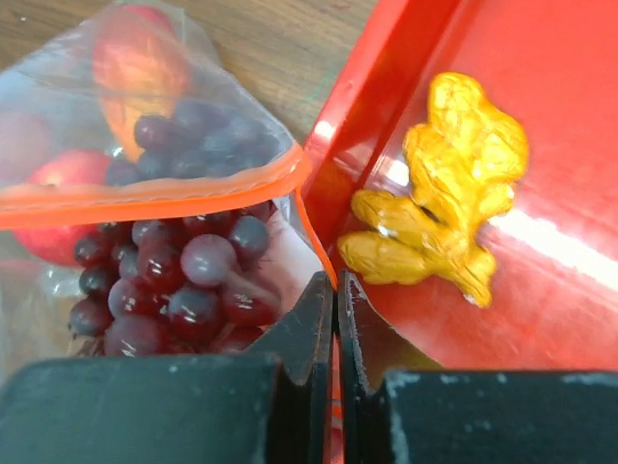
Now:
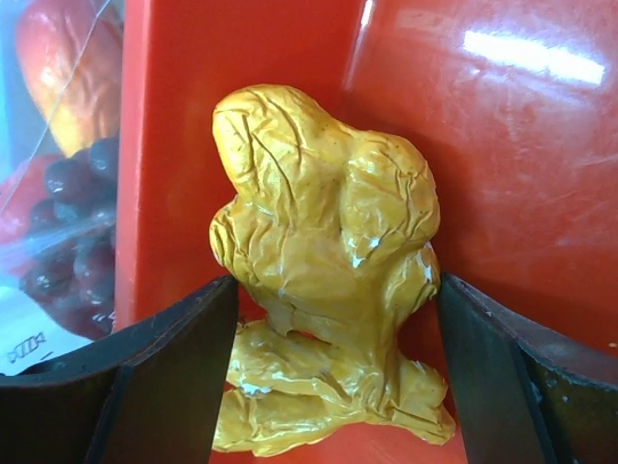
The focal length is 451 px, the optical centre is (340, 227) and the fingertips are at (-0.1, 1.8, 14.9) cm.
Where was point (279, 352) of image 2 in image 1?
[410, 214]
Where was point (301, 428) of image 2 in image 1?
[406, 263]
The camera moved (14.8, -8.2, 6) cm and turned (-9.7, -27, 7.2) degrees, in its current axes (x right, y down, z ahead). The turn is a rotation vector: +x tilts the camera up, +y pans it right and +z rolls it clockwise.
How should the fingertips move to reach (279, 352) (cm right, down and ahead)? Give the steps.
Same point in image 1: (410, 214)
Lens distortion: small
With the camera's turn undone = (410, 214) rotated by (9.7, 27, -7.2) degrees = (662, 97)
Shift in x = 662 - 279 = 383 px
Pixels from centre = 662 - 340 = 322 px
Depth = (focal length * move right - pixels from centre * move ahead) / shift = (451 * 14.8 - 322 * 6) / 383 = (6674.8 - 1932) / 383 = 4742.8 / 383 = 12.4 cm
Right of the camera = (x - centre x) * depth / focal length = (279 - 340) * 12.4 / 451 = -1.7 cm
Down from the camera = (y - centre y) * depth / focal length = (352 - 227) * 12.4 / 451 = 3.4 cm
From the fingertips = (right, down, depth) - fingertips = (-1.7, 3.4, 12.4) - (-0.1, 1.8, 14.9) = (-1.6, 1.6, -2.5) cm
Would closing now pinch that exact spot? maybe
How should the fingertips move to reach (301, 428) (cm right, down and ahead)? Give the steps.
Same point in image 1: (406, 263)
Lens distortion: small
With the camera's turn undone = (406, 263) rotated by (9.7, 27, -7.2) degrees = (660, 159)
Shift in x = 660 - 301 = 359 px
Pixels from centre = 660 - 340 = 320 px
Depth = (focal length * move right - pixels from centre * move ahead) / shift = (451 * 14.8 - 320 * 6) / 359 = (6674.8 - 1920) / 359 = 4754.8 / 359 = 13.2 cm
Right of the camera = (x - centre x) * depth / focal length = (301 - 340) * 13.2 / 451 = -1.1 cm
Down from the camera = (y - centre y) * depth / focal length = (428 - 227) * 13.2 / 451 = 5.9 cm
From the fingertips = (right, down, depth) - fingertips = (-1.1, 5.9, 13.2) - (-0.1, 1.8, 14.9) = (-1.0, 4.1, -1.7) cm
Would closing now pinch that exact spot? maybe
